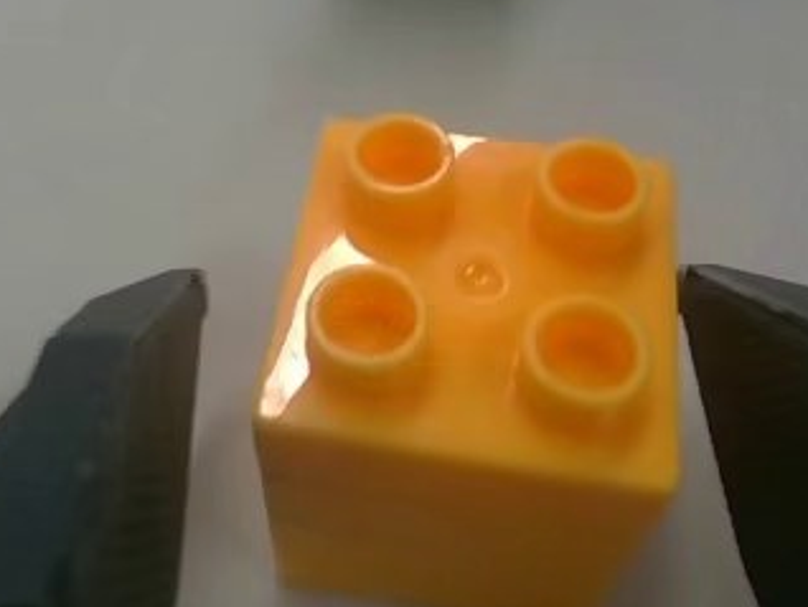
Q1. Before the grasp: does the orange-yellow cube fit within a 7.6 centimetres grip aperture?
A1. yep

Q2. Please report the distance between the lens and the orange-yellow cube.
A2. 7.7 centimetres

